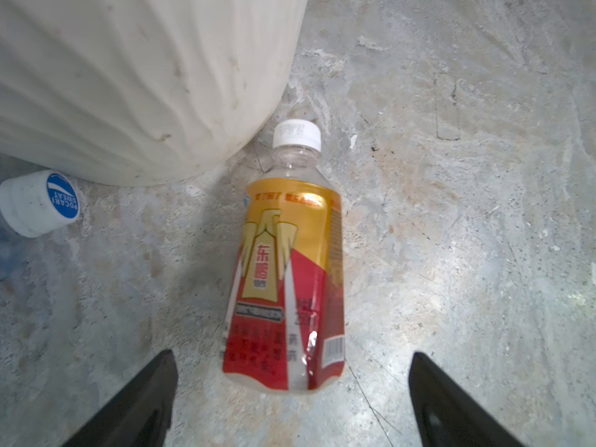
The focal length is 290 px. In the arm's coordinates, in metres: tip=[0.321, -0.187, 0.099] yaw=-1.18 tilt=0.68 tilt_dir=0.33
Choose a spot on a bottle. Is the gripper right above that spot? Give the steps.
Bottle: pixel (285, 340)
Where the gripper would land: (285, 339)
Gap right in the image ≈ -0.001 m
Gap up in the image ≈ 0.000 m
Image right, in the arm's axes = (cos(yaw), sin(yaw)) = (cos(-1.18), sin(-1.18)) = (0.381, -0.925)
Image up, in the arm's axes = (-sin(yaw), cos(yaw)) = (0.925, 0.381)
Move = gap right × image right + gap up × image up = -0.001 × (0.381, -0.925) + 0.000 × (0.925, 0.381) = (0.000, 0.001) m
Target = tip + move = (0.321, -0.187) + (0.000, 0.001) = (0.321, -0.186) m
Distance to move = √(0.000² + 0.001²) = 0.001 m
Lined up (within 0.02 m)? 0.001 < 0.02, so yes
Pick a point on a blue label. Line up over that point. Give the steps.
Blue label: pixel (59, 188)
Where the gripper would land: (285, 339)
Gap right in the image ≈ -0.124 m
Gap up in the image ≈ 0.070 m
Image right, in the arm's axes = (cos(yaw), sin(yaw)) = (cos(-1.18), sin(-1.18)) = (0.381, -0.925)
Image up, in the arm's axes = (-sin(yaw), cos(yaw)) = (0.925, 0.381)
Move = gap right × image right + gap up × image up = -0.124 × (0.381, -0.925) + 0.070 × (0.925, 0.381) = (0.018, 0.141) m
Target = tip + move = (0.321, -0.187) + (0.018, 0.141) = (0.339, -0.046) m
Distance to move = √(0.018² + 0.141²) = 0.142 m
Lined up already (within 0.02 m)? 0.142 ≥ 0.02, so no
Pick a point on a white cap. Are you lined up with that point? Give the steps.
White cap: pixel (39, 206)
Where the gripper would land: (285, 339)
Gap right in the image ≈ -0.124 m
Gap up in the image ≈ 0.059 m
Image right, in the arm's axes = (cos(yaw), sin(yaw)) = (cos(-1.18), sin(-1.18)) = (0.381, -0.925)
Image up, in the arm's axes = (-sin(yaw), cos(yaw)) = (0.925, 0.381)
Move = gap right × image right + gap up × image up = -0.124 × (0.381, -0.925) + 0.059 × (0.925, 0.381) = (0.007, 0.137) m
Target = tip + move = (0.321, -0.187) + (0.007, 0.137) = (0.328, -0.050) m
Distance to move = √(0.007² + 0.137²) = 0.137 m
Lined up (within 0.02 m)? 0.137 ≥ 0.02, so no
